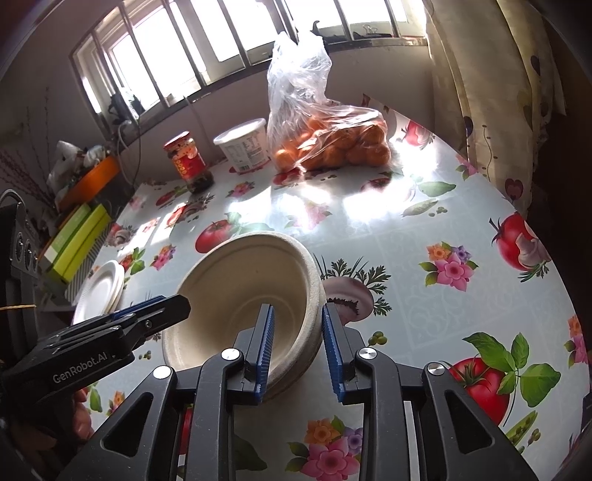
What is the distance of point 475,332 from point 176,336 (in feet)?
0.769

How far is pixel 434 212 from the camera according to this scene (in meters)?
0.223

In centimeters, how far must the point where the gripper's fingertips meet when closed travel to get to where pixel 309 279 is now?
2.2

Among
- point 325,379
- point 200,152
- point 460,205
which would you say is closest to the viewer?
point 325,379

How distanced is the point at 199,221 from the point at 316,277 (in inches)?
12.04

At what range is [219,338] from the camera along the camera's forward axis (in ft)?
0.584

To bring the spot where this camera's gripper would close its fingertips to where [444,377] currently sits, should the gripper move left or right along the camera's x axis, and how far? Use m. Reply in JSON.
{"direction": "right", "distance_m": 0.052}

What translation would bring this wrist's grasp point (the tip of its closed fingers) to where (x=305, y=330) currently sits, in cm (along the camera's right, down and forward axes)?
(0.4, 0.4, -1.8)

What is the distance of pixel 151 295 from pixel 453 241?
15.16 inches

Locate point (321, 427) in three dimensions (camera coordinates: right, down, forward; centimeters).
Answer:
(1.8, 12.4, 12.4)

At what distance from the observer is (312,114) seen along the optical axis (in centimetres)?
33.5

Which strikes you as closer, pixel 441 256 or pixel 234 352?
pixel 234 352

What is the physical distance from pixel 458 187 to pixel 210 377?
31.6 cm

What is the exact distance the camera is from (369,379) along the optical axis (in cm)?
6.9

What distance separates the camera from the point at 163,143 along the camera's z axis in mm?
581

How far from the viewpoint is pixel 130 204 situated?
52.2 cm

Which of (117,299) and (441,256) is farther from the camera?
(117,299)

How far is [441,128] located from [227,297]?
67.5 cm

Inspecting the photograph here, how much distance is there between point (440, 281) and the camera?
0.169 m

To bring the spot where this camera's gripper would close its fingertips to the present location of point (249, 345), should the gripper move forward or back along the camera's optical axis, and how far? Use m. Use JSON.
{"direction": "back", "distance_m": 0.042}

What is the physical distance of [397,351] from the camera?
145 mm

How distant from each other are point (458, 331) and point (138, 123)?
90.3 cm

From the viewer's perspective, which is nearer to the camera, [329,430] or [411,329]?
[329,430]

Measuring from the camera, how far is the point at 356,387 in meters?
0.067

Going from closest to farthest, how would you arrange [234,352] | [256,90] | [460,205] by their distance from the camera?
[234,352] → [460,205] → [256,90]

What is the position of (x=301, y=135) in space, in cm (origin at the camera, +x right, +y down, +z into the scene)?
(1.0, -19.4, 34.8)

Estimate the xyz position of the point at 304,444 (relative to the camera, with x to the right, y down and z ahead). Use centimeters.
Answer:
(0.6, 13.6, 11.7)
